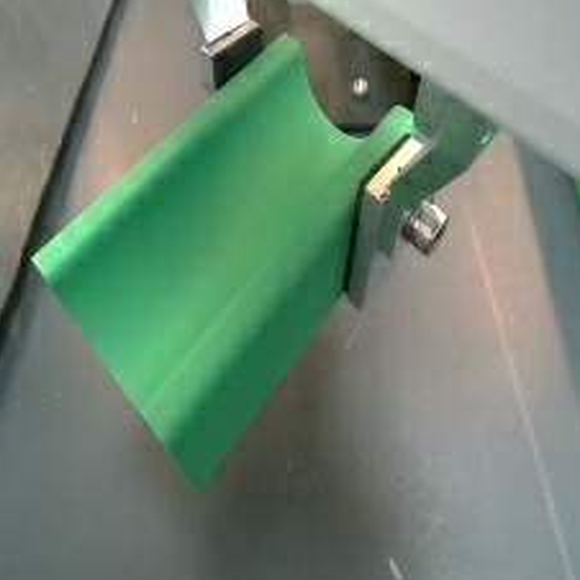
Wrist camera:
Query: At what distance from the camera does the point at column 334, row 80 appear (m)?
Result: ~0.279 meters
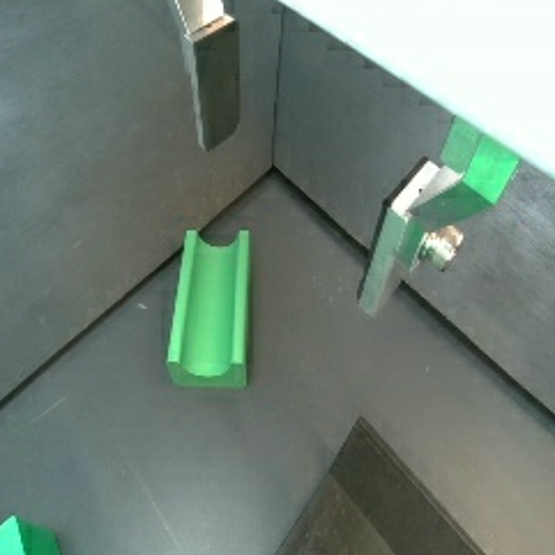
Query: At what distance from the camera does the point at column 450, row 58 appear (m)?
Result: ~0.068 meters
